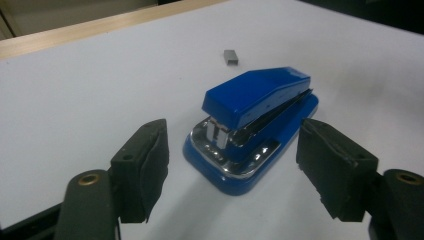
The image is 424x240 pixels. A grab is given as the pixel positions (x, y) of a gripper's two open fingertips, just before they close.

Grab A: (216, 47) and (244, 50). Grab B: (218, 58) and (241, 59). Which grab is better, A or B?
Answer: B

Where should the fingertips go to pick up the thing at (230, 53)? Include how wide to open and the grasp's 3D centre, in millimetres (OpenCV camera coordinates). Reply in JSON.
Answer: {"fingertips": [[215, 59], [244, 60]], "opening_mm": 35, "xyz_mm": [22, -73, 261]}

